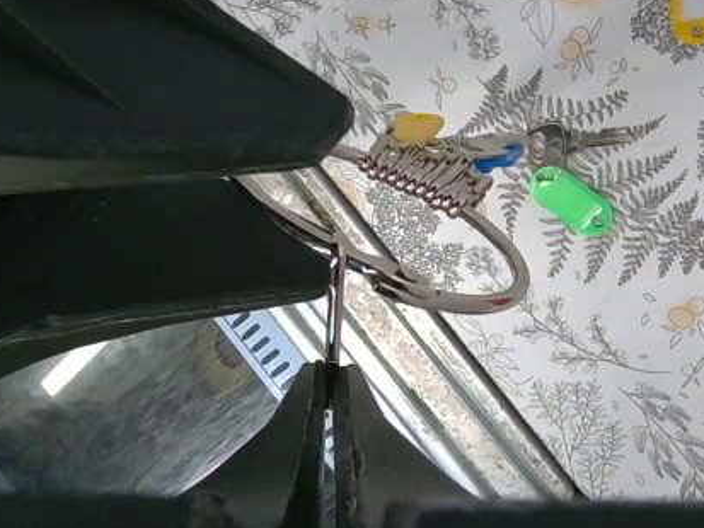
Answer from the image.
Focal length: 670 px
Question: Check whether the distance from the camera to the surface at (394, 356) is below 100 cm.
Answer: yes

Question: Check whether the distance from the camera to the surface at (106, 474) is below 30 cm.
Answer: no

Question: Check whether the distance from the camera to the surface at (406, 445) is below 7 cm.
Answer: no

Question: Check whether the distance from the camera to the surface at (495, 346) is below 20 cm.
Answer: no

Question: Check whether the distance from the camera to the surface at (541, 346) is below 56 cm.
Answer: yes

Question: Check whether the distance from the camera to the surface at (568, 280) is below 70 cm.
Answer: yes

